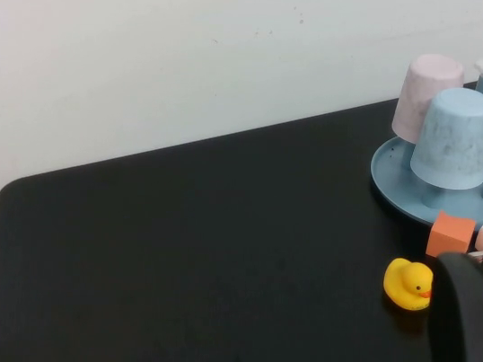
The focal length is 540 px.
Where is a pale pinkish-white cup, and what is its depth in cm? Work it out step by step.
Position in the image: (433, 74)
Edge pixels: (392, 129), (449, 58)
Span in pixels = √((449 − 392)² + (129 − 58)²) = 91 px
Physical span ≈ 10.0 cm
Distance from the camera = focal length × physical span / span in pixels = 540 × 10.0 / 91 = 59.3 cm
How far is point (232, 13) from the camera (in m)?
0.652
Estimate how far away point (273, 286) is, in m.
0.514
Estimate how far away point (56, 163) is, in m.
0.652
